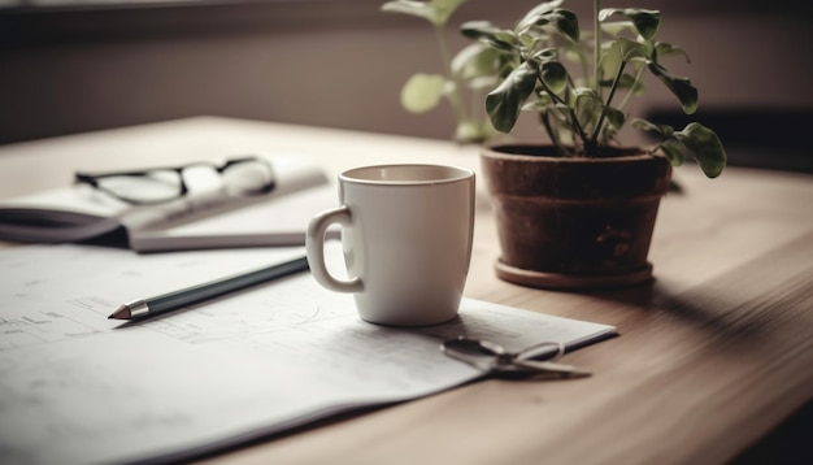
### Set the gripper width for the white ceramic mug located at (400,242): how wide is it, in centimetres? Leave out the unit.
8.9

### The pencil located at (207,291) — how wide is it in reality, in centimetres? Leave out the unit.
0.9

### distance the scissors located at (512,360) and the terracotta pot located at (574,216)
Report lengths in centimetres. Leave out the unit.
14.5

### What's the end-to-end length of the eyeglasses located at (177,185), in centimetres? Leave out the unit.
15.4

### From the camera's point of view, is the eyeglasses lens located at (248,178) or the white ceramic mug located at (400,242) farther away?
eyeglasses lens

